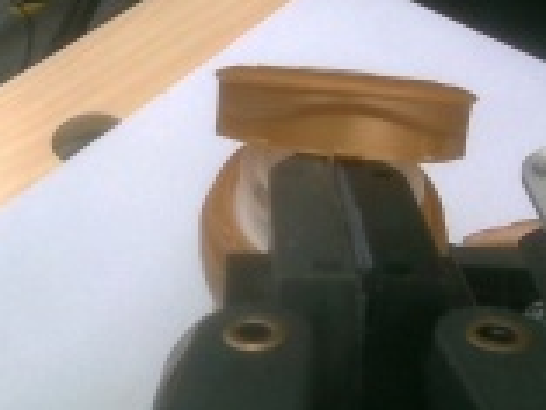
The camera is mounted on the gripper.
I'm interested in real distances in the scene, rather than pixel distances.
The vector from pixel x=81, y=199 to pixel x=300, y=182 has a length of 0.333 m.
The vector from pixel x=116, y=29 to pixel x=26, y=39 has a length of 1.148 m.
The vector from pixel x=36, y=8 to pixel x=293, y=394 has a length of 1.762 m.
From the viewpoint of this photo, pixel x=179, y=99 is 0.484 m away.
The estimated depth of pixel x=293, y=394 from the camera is 0.065 m.
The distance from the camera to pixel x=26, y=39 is 1.607 m.
